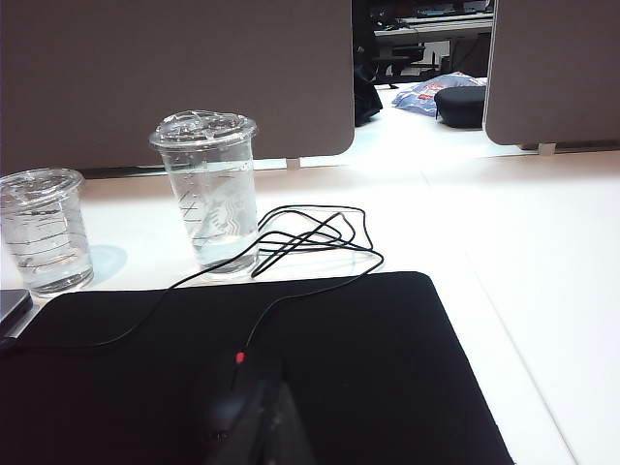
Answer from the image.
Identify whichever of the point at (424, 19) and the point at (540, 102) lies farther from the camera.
The more distant is the point at (424, 19).
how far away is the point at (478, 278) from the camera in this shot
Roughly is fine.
Maybe 413 mm.
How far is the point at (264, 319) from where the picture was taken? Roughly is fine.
The depth is 372 mm.
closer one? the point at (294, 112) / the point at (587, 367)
The nearer one is the point at (587, 367).
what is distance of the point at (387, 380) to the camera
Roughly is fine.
Approximately 304 mm.
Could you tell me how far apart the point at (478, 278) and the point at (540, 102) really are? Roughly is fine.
My estimate is 390 mm.
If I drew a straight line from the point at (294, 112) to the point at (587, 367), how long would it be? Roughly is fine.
That's roughly 508 mm.
